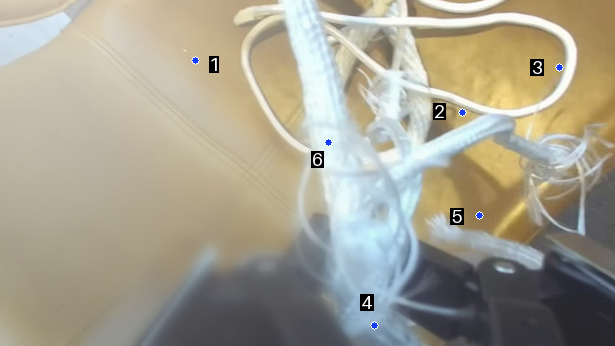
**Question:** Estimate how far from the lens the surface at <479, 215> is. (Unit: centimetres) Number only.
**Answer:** 42.9

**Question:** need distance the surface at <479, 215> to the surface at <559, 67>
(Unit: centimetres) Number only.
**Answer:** 12.6

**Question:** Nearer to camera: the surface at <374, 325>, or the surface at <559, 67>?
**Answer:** surface at <374, 325>

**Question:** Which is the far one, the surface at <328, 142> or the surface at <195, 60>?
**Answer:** surface at <195, 60>

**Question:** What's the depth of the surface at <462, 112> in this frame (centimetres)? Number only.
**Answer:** 41.8

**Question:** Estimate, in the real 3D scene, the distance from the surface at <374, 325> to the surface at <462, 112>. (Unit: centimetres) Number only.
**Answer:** 30.9

